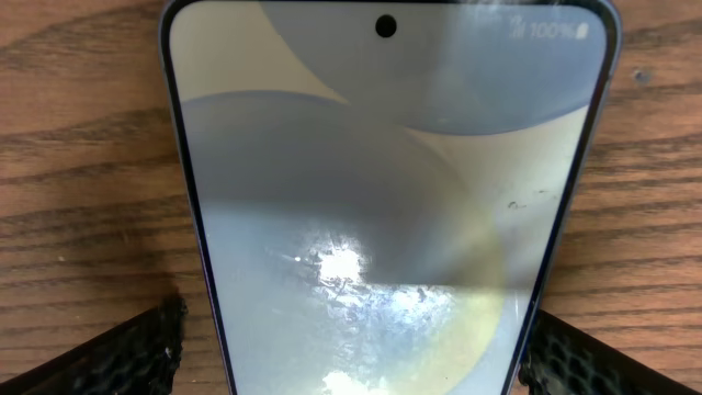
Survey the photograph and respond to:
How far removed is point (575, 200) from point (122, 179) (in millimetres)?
100

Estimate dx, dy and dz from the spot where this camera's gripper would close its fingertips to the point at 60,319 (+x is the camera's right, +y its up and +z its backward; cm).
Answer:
(-7.9, 0.0, -0.2)

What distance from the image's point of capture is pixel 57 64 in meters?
0.068

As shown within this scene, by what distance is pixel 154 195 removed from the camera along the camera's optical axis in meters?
0.080

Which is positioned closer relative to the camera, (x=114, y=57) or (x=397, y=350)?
(x=114, y=57)

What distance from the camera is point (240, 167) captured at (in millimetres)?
68

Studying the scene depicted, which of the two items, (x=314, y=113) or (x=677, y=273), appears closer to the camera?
(x=314, y=113)

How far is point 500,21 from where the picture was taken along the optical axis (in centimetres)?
5.6

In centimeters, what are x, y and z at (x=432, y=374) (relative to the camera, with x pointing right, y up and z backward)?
(2.1, -4.6, -9.2)

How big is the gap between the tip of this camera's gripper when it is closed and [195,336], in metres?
0.043

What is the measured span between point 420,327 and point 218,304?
0.158 feet

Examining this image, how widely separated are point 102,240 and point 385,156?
0.071m

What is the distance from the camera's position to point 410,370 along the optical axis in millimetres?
91

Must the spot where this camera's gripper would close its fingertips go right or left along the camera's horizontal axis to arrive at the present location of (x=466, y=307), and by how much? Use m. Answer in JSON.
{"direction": "right", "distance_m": 0.028}

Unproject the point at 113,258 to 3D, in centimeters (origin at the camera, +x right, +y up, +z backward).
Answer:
(-5.9, -1.5, -8.8)

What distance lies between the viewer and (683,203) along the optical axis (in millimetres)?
79

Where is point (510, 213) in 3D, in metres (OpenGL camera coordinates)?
(0.032, -0.003, -0.072)

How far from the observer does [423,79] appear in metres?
0.061

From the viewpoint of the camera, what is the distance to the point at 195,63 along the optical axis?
2.38 inches

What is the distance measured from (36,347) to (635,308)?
0.166 metres

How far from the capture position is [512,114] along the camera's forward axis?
0.063 metres

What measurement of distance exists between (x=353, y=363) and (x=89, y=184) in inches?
2.96

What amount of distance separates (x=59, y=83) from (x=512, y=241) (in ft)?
0.318

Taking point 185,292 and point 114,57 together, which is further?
point 185,292
